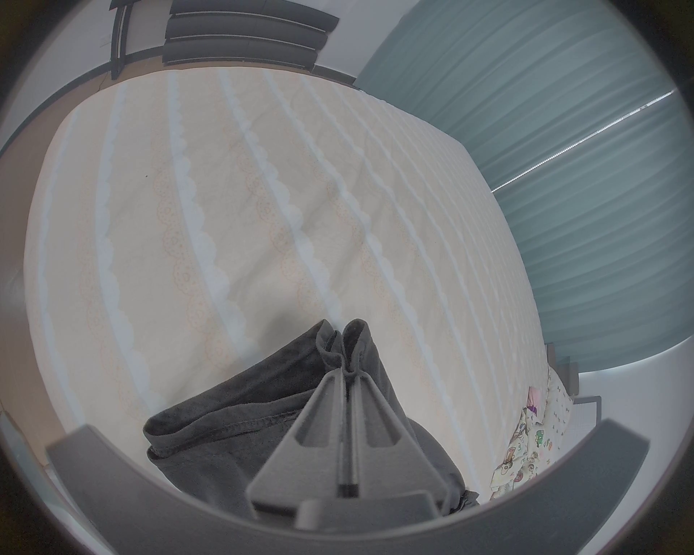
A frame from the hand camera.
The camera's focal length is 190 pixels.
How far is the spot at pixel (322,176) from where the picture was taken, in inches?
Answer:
7.6 inches
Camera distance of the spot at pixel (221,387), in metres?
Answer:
0.097 metres
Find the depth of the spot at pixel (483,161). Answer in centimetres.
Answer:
100.7 centimetres
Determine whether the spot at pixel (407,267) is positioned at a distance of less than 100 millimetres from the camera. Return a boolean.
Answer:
False
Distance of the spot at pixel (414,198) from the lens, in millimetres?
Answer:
280 millimetres
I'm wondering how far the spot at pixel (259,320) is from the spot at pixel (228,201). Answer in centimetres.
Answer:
10.1 centimetres
